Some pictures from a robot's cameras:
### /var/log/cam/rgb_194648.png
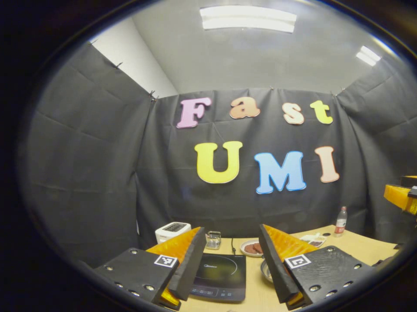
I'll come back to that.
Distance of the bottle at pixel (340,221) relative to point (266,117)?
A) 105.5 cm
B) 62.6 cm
A) 105.5 cm
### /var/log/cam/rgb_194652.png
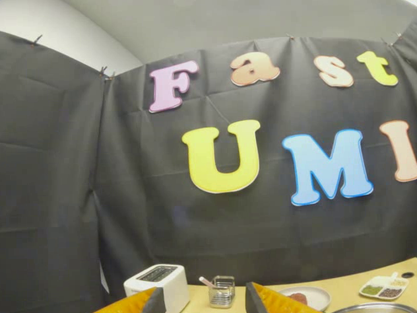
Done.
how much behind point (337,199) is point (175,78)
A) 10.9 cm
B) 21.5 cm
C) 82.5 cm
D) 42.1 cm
D) 42.1 cm
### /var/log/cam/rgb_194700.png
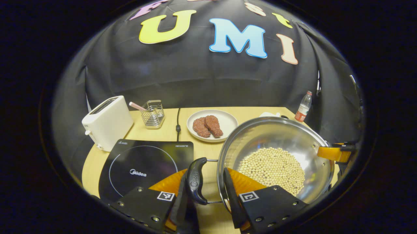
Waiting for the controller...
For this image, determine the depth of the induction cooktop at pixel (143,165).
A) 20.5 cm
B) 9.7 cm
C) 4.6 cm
A) 20.5 cm
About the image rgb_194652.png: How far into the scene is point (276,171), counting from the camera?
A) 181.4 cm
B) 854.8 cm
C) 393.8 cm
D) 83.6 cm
D) 83.6 cm
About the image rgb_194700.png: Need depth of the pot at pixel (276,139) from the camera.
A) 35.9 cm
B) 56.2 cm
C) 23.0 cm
C) 23.0 cm
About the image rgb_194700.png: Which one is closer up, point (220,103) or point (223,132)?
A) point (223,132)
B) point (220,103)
A) point (223,132)
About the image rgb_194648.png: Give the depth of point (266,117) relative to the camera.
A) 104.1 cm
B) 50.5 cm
A) 104.1 cm
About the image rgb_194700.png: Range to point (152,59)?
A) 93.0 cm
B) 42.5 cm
B) 42.5 cm
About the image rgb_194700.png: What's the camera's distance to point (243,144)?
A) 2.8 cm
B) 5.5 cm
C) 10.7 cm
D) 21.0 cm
D) 21.0 cm
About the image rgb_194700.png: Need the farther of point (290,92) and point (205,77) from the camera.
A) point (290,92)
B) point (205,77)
A) point (290,92)
